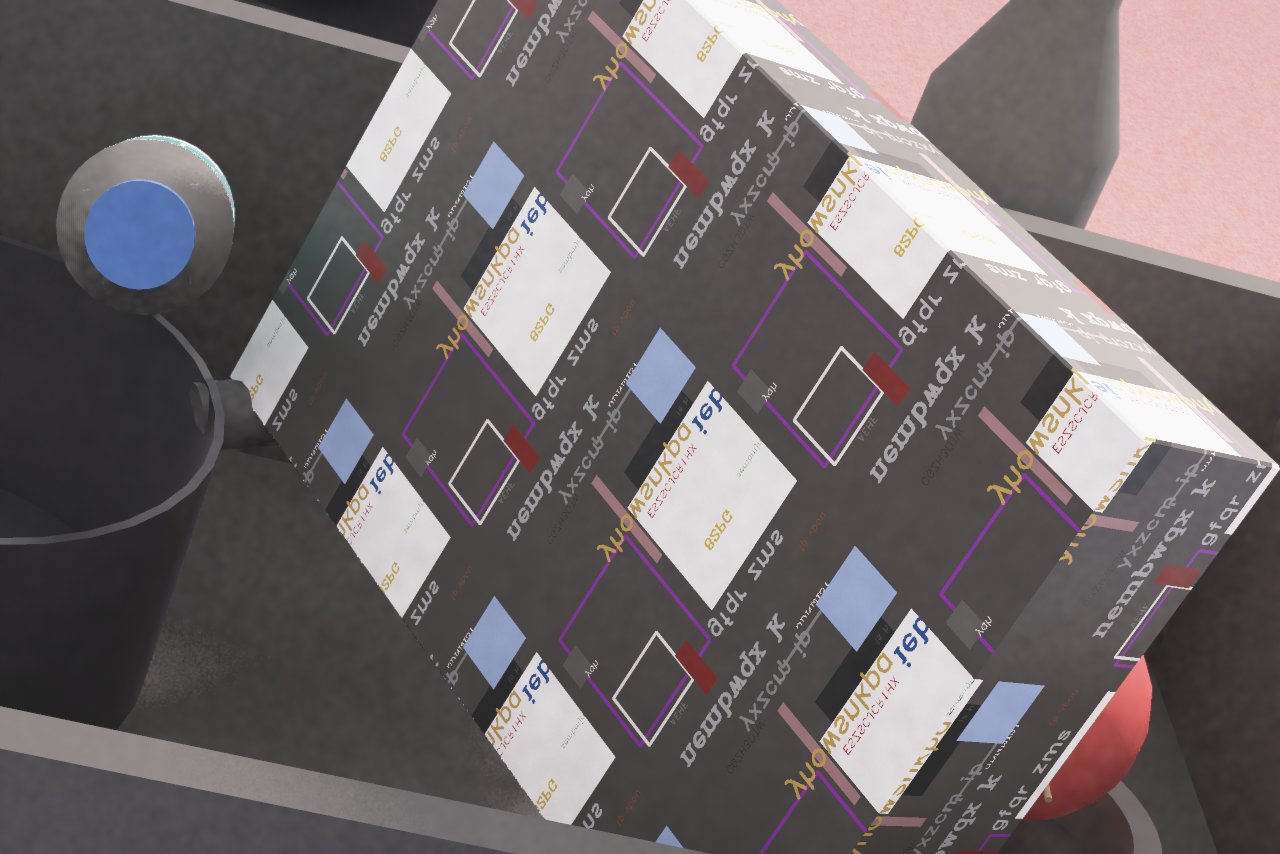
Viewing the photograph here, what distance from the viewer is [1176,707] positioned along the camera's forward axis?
41.22 inches

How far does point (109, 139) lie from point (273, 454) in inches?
5.43

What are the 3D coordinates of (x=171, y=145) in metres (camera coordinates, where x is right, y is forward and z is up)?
(-0.136, 0.796, 0.082)

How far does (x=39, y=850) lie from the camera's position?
59.3 cm

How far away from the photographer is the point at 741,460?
702 mm

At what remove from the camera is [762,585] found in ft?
2.27

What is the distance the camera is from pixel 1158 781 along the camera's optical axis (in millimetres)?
1012

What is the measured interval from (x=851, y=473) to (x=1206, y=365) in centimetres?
36.7

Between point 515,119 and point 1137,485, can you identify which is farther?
point 515,119

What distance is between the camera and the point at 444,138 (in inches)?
31.57

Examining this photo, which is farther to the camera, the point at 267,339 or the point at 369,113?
the point at 369,113

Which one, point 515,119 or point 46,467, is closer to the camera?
point 515,119

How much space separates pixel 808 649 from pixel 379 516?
0.17 m

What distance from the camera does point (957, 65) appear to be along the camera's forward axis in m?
1.00

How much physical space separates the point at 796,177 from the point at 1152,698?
16.80 inches

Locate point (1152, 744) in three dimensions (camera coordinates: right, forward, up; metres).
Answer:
(0.194, 1.032, -0.120)

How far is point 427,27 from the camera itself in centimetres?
81.4
